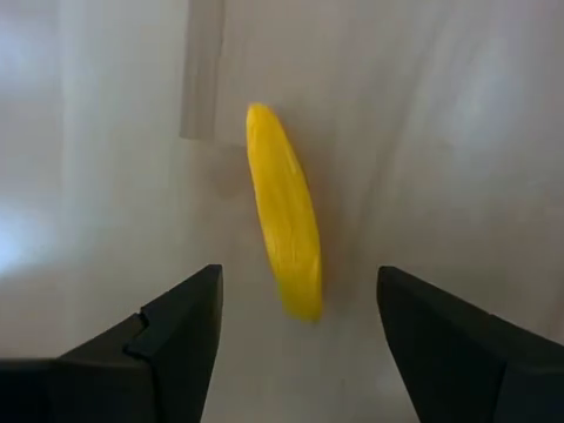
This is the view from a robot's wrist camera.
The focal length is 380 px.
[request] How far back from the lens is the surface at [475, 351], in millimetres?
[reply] Roughly 65 millimetres.
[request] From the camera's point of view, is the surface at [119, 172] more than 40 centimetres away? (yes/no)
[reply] No
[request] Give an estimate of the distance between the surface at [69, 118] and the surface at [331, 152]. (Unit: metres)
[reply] Just about 0.117 metres.
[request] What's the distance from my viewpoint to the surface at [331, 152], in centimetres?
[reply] Close to 14.3 centimetres.
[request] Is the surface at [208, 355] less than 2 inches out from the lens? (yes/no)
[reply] No
